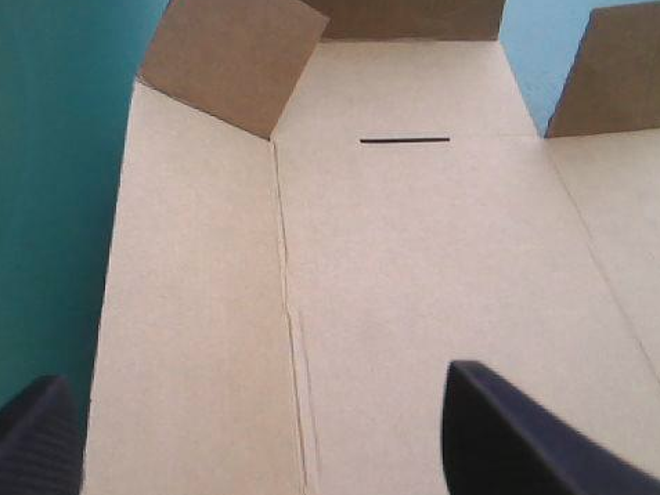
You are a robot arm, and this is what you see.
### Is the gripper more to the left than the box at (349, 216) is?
yes

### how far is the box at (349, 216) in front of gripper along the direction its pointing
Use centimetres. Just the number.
28.8

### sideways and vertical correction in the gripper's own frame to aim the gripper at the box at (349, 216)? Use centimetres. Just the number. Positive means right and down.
(6.1, 6.2)

